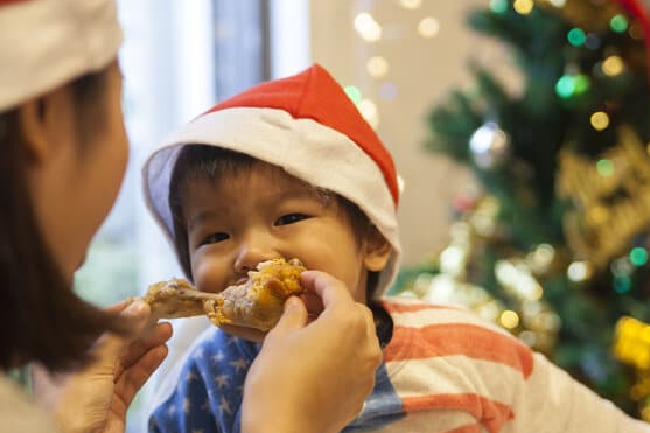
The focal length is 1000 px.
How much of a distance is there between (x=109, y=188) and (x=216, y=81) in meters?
1.59

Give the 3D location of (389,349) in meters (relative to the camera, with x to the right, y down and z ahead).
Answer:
(0.07, 0.15, 1.15)

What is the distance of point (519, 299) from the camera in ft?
7.71

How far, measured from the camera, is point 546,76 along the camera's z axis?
226cm

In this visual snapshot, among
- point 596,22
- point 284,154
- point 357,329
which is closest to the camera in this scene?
point 357,329

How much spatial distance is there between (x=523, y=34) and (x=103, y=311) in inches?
67.1

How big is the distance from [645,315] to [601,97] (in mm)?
509

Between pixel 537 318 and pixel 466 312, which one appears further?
pixel 537 318

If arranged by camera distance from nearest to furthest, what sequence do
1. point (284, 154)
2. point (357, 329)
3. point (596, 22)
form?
point (357, 329)
point (284, 154)
point (596, 22)

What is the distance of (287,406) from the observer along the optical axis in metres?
0.77

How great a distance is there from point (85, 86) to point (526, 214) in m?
1.71

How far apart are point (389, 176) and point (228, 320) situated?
0.98 feet

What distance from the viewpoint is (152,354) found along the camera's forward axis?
1077mm

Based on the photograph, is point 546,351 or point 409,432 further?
point 546,351

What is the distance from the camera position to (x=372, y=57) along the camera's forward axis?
2.47 m

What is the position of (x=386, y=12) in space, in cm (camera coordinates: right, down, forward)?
(15, -51, 249)

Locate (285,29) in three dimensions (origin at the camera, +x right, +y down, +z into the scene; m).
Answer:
(-0.10, -0.45, 2.39)

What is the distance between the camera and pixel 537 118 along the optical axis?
89.8 inches

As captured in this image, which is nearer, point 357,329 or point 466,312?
point 357,329

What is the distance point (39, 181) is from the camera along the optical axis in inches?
27.3

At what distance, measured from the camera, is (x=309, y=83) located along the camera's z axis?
3.77ft

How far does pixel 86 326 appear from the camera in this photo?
0.73m

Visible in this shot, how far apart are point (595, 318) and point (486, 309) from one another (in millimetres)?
279
